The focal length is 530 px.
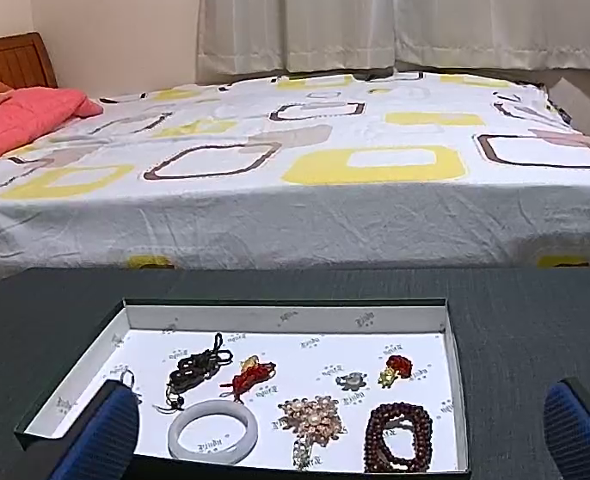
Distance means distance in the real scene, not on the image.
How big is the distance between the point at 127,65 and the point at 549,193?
6.598ft

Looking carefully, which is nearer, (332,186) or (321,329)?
(321,329)

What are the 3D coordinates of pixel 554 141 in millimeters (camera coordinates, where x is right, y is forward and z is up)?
(462, 859, 179)

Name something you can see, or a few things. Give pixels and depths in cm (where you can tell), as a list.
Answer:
- dark-red bead bracelet (401, 437)
- pearl brooch (315, 420): 38.4 cm
- bed (259, 169)
- red knot charm (250, 377): 43.3 cm
- white bangle (212, 433)

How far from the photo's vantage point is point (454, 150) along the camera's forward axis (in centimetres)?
81.3

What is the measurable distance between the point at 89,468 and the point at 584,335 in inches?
18.73

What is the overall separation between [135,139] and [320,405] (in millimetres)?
968

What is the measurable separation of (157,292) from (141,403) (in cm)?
25.1

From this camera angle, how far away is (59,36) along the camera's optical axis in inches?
85.39

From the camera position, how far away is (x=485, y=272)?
1.987 feet

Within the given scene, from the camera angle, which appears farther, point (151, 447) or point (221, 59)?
point (221, 59)

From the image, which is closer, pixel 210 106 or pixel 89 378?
pixel 89 378

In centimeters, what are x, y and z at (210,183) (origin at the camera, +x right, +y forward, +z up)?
(-12.5, 77.1, 8.3)

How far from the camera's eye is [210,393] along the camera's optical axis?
0.43 meters

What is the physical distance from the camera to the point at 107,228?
771mm

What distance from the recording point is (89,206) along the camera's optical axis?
779 mm

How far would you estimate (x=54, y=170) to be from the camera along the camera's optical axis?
3.358 ft

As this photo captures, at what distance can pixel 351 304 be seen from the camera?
48.2 centimetres
